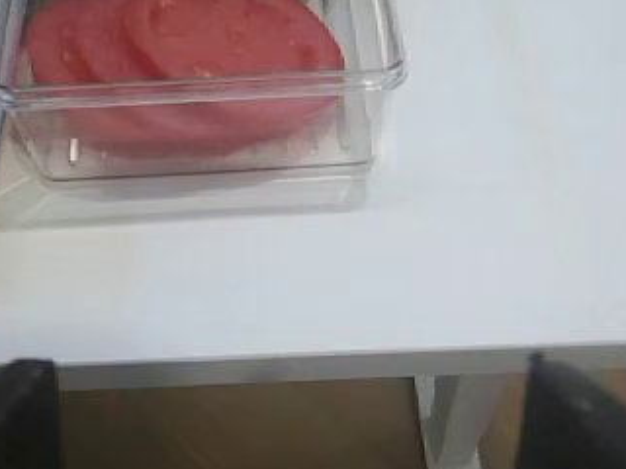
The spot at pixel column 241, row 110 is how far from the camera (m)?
Its depth is about 0.315 meters.

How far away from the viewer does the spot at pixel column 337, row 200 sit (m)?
0.336 meters or so.

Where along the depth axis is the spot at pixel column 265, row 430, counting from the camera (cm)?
Depth: 111.8 centimeters.

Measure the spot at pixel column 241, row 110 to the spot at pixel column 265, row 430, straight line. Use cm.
They're about 84.9 centimeters apart.

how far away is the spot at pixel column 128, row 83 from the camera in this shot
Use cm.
29.6 centimeters or so.

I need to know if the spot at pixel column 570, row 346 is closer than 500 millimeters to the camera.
Yes

